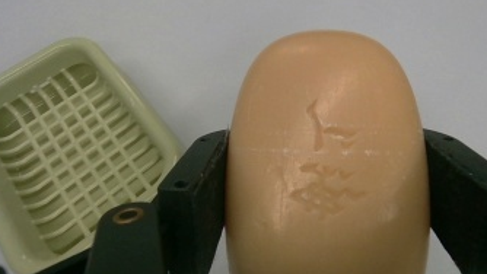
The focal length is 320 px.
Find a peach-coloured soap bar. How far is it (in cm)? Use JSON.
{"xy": [328, 222], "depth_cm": 7.3}
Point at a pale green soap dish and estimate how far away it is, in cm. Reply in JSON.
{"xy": [80, 149], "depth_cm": 17.3}
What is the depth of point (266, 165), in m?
0.08
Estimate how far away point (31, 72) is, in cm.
18.1
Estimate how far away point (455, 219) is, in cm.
7.6
